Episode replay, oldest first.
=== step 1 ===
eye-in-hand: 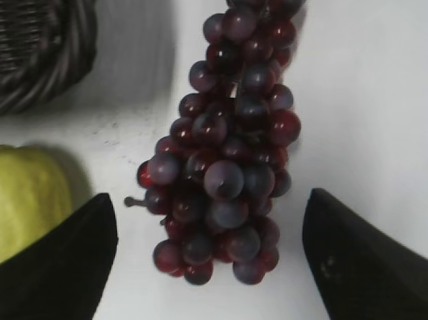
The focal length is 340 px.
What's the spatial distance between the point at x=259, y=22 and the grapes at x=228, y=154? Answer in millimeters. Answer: Roughly 72 millimeters.
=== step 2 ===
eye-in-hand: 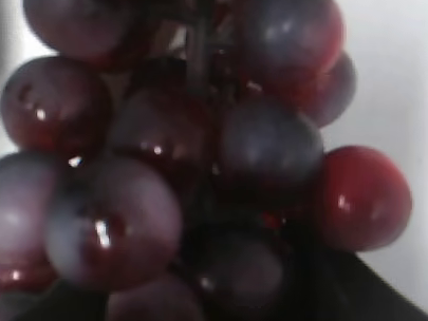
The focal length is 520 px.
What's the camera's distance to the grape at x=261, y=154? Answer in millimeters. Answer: Roughly 89 millimeters.
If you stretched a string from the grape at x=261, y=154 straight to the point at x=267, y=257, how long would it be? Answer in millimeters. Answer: Roughly 19 millimeters.
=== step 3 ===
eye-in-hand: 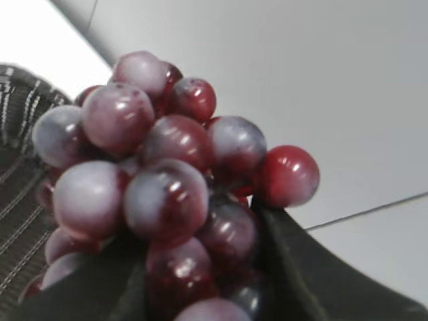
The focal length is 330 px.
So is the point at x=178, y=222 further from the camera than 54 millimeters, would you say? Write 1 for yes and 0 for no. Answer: 1
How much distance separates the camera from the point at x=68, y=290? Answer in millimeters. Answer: Roughly 64 millimeters.
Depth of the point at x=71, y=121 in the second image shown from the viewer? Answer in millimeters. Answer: Roughly 96 millimeters.
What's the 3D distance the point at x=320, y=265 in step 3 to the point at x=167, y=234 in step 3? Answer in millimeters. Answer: Roughly 35 millimeters.
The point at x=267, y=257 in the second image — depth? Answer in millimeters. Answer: Roughly 93 millimeters.
